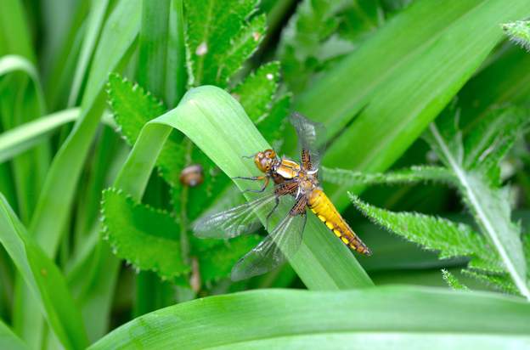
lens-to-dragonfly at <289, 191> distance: 285 mm
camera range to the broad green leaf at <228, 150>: 254 mm
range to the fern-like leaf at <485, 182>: 301 mm
